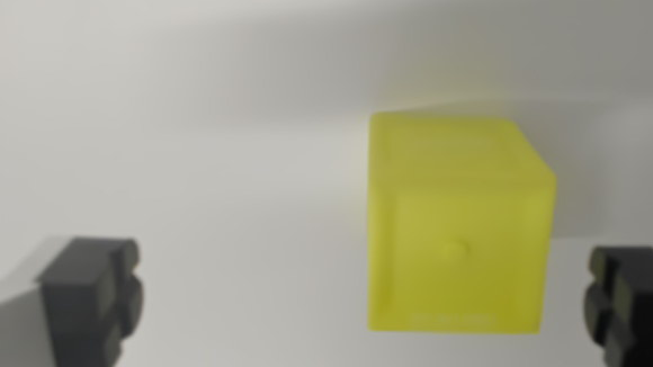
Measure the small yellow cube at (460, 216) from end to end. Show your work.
Physical size ≈ 7.2 cm
Edges: (457, 331), (463, 117)
Apparent size = √((463 - 457)² + (331 - 117)²) = 214 px
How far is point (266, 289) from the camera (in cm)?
23.2
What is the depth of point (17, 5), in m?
0.201
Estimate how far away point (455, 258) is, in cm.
16.5
